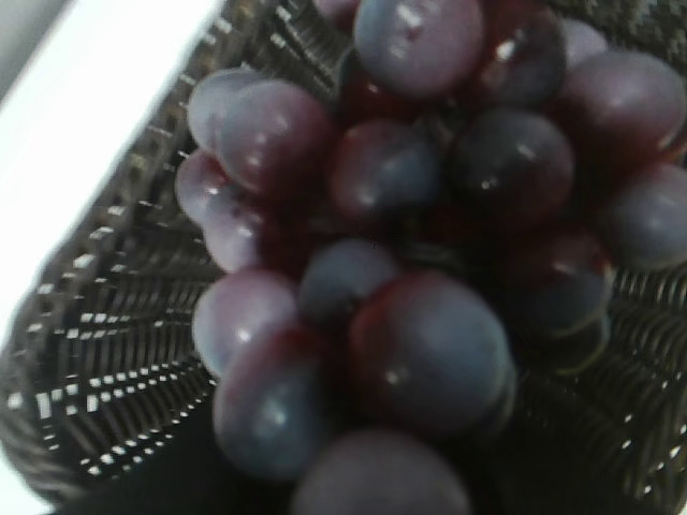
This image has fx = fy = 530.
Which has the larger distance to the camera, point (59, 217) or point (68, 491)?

point (59, 217)

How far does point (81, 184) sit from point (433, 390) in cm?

approx. 26.7 centimeters

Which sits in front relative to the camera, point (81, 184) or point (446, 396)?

point (446, 396)

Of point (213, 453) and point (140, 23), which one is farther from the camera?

point (140, 23)

